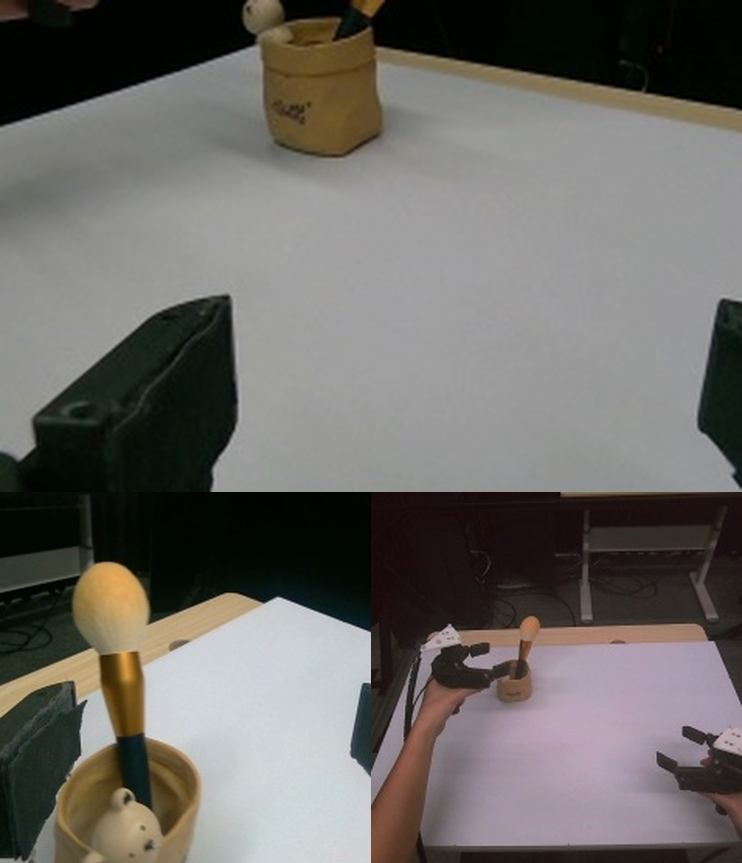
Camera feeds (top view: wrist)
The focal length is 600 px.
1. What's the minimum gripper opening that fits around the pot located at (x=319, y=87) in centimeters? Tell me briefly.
About 7.7 cm, judging by the image.
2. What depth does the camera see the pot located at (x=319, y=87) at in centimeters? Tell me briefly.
Around 39.4 cm.
